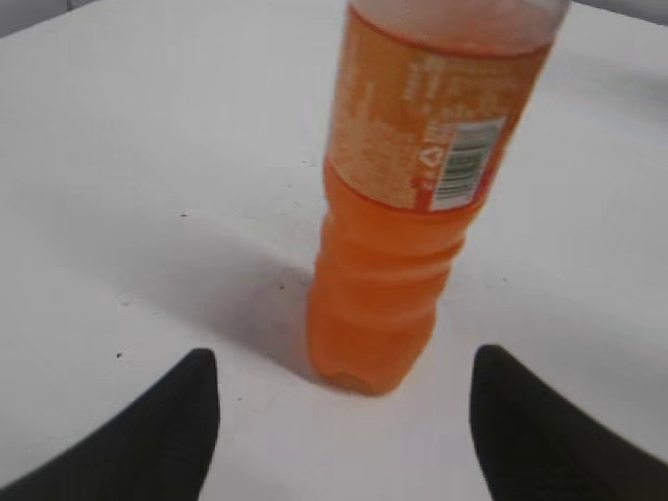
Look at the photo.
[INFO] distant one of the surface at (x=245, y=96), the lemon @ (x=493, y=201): not found
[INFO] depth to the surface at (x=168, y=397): 9 cm
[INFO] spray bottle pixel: not in the image
